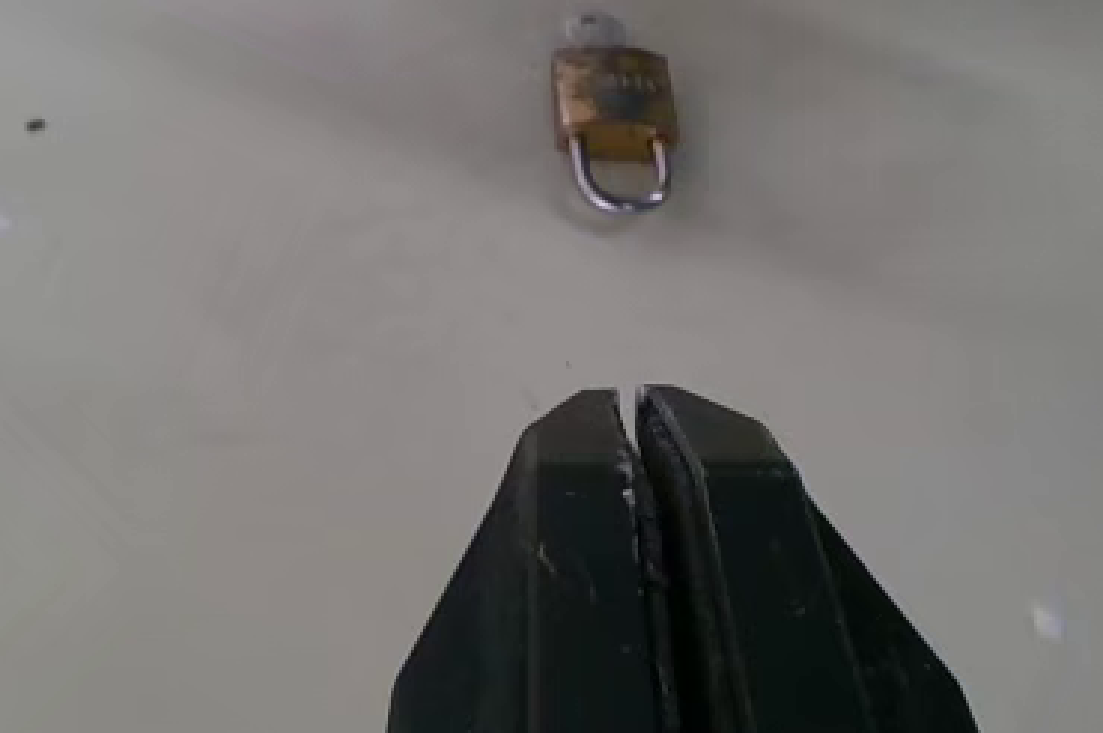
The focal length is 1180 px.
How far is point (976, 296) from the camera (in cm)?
21.6
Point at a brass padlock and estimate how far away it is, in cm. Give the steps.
Location: (615, 96)
Edge pixels: (559, 118), (675, 107)
Span in pixels = √((675 − 559)² + (118 − 107)²) = 117 px
Actual span ≈ 2.3 cm
Distance = focal length × actual span / span in pixels = 1180 × 2.3 / 117 = 23.2 cm
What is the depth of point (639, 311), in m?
0.205
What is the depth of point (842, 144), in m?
0.237
